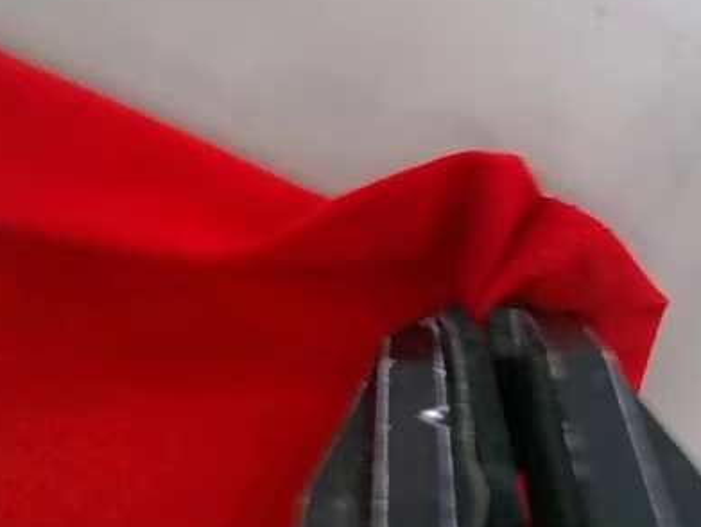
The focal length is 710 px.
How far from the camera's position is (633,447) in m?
0.062

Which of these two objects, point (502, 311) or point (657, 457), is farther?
point (502, 311)

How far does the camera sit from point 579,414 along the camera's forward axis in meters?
0.065

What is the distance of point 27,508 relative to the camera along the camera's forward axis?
92mm

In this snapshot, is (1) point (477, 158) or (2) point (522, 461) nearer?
(2) point (522, 461)

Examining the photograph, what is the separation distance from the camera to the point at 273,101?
3.75 inches

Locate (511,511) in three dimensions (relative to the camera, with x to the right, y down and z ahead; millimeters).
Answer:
(14, 22, 60)

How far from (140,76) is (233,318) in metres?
0.034

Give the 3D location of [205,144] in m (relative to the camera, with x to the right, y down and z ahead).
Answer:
(-0.019, -0.016, 0.094)

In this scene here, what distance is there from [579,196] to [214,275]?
0.052 meters

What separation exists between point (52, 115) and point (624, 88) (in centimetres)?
8.0

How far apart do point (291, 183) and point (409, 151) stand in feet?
0.054

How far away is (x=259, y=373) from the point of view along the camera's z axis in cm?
9.5

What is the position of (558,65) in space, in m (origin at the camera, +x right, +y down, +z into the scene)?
(0.031, -0.029, 0.101)

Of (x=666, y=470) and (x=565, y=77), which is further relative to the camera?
(x=565, y=77)

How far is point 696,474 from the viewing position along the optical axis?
61 mm

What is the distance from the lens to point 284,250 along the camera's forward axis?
0.094 m

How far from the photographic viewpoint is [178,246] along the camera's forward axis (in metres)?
0.093

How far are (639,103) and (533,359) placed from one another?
0.166 feet

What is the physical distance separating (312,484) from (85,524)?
43 millimetres

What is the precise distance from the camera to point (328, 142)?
9.5 centimetres
